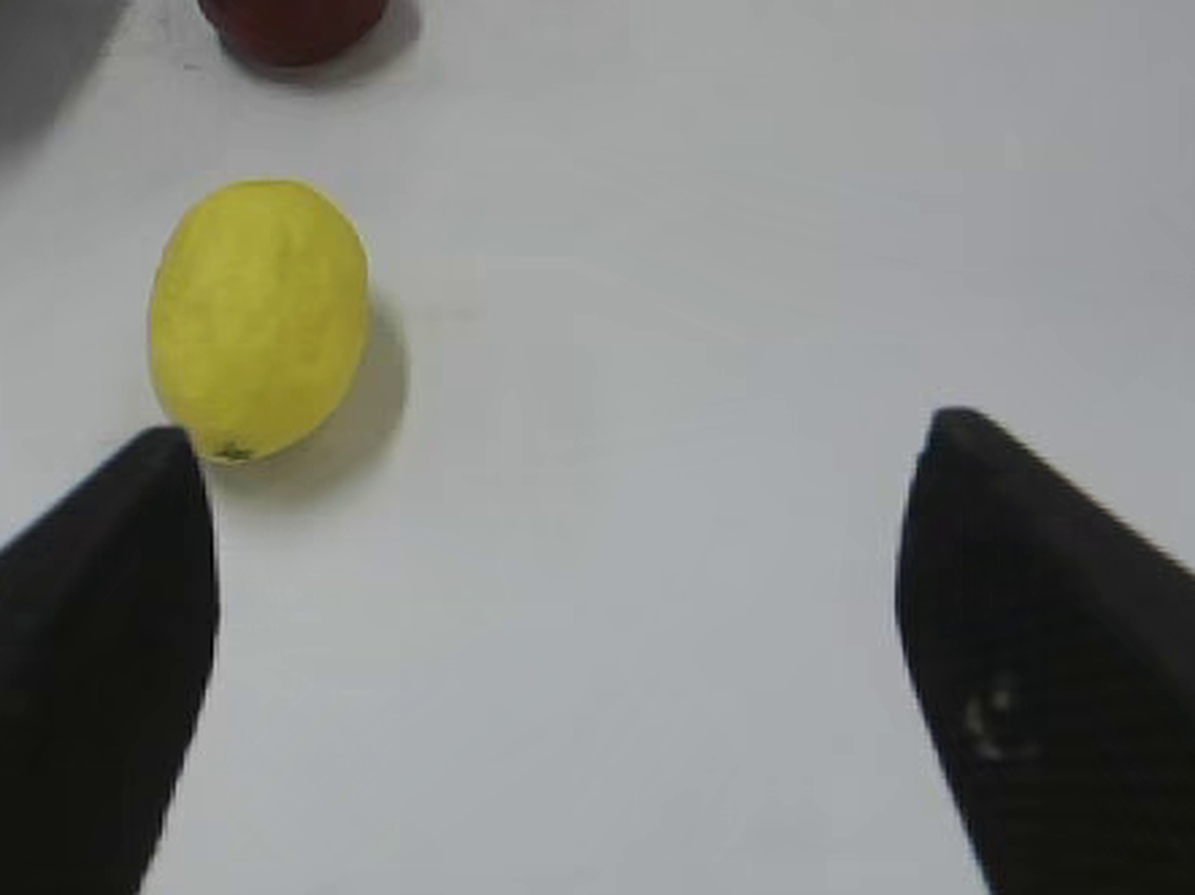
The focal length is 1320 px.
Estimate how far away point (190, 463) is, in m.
0.115
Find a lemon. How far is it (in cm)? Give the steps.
Position in the image: (263, 271)
Endpoints: (258, 182), (258, 455)
Apparent size = 455 - 182 = 273 px
Physical size ≈ 7.3 cm
Distance = focal length × physical size / apparent size = 1320 × 7.3 / 273 = 35.3 cm
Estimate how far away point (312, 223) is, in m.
0.352
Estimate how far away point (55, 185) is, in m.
0.429
